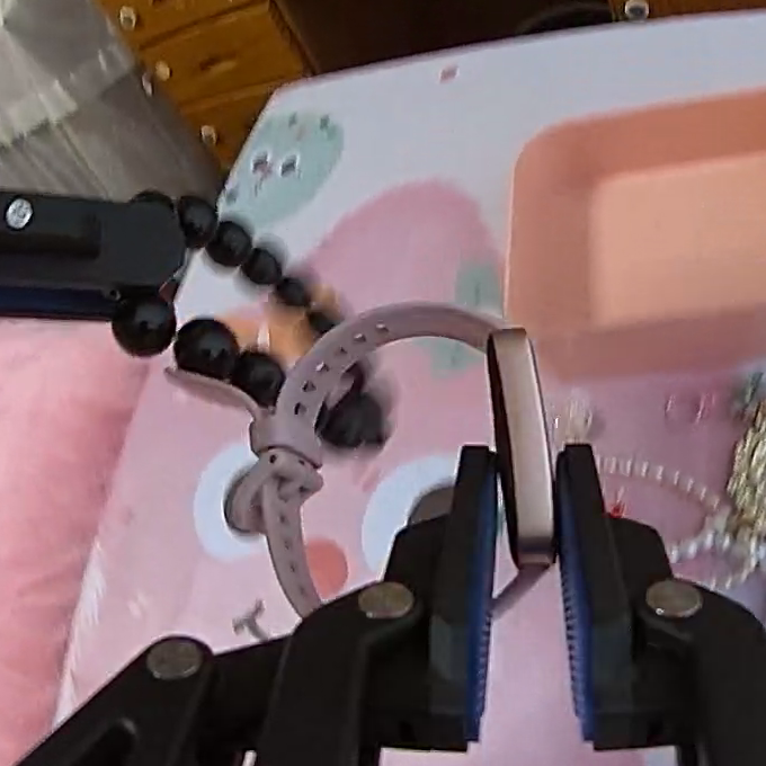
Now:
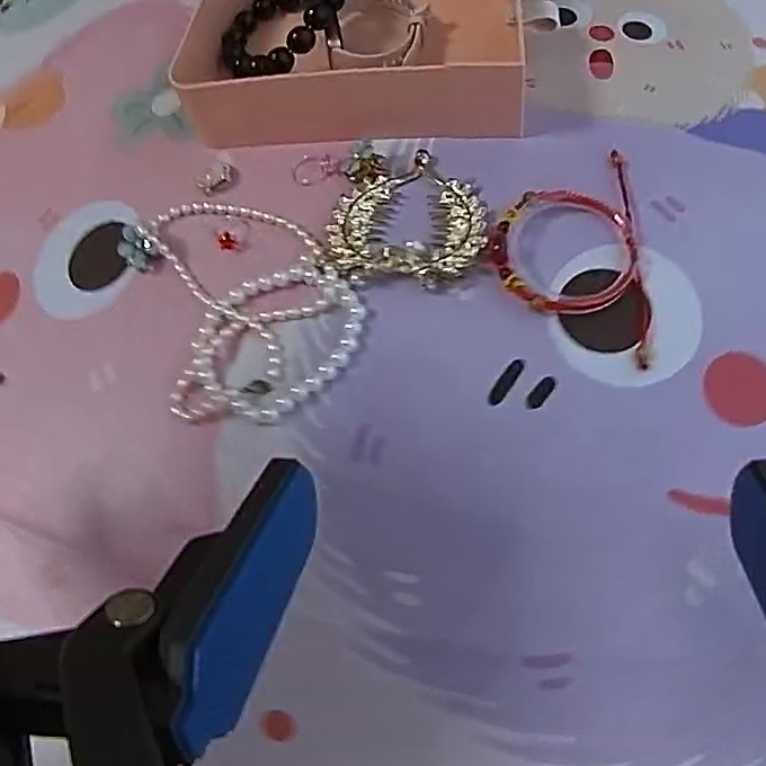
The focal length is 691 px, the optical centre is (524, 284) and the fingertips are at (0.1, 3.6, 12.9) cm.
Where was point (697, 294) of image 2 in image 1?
out of view
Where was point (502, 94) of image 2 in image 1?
out of view
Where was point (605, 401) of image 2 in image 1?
out of view
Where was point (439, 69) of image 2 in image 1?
out of view
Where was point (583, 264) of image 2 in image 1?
out of view
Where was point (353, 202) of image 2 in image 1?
[750, 449]
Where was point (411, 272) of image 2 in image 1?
out of view
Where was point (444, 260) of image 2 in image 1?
out of view
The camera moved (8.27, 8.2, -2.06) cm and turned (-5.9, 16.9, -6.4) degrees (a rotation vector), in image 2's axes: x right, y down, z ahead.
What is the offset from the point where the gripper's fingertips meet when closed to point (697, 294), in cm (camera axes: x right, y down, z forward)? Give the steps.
In image 1: out of view, so can't triangulate
Depth by eye ≈ 29.6 cm
Right of the camera ≈ 7.6 cm
Down from the camera ≈ 0.4 cm
Offset = (right, down, depth) − fingertips = (7.6, 0.4, 29.6) − (0.1, 3.6, 12.9) = (7.5, -3.2, 16.7) cm
Between the fingers? no
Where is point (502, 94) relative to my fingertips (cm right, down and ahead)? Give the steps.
In image 1: out of view, so can't triangulate
Depth by eye ≈ 30.9 cm
Right of the camera ≈ -1.0 cm
Down from the camera ≈ -8.8 cm
Offset = (right, down, depth) − fingertips = (-1.0, -8.8, 30.9) − (0.1, 3.6, 12.9) = (-1.1, -12.4, 18.0) cm
Between the fingers? no
